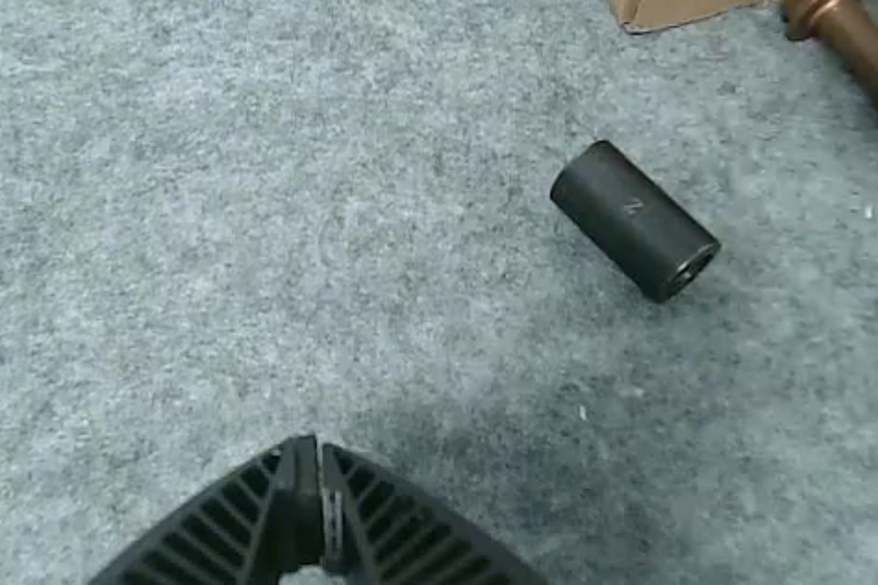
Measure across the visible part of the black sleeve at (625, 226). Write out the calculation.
Physical size ≈ 1.8 cm
Edges: (601, 251), (663, 189)
Apparent size = √((663 − 601)² + (251 − 189)²) = 88 px
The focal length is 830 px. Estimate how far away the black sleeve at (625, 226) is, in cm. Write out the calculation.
Depth = focal length × physical size / apparent size = 830 × 1.8 / 88 = 17.0 cm
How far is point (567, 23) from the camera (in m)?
0.218
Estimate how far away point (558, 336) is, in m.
0.181
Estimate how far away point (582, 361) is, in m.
0.179
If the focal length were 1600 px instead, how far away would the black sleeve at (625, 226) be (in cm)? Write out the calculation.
Depth = focal length × physical size / apparent size = 1600 × 1.8 / 88 = 32.7 cm
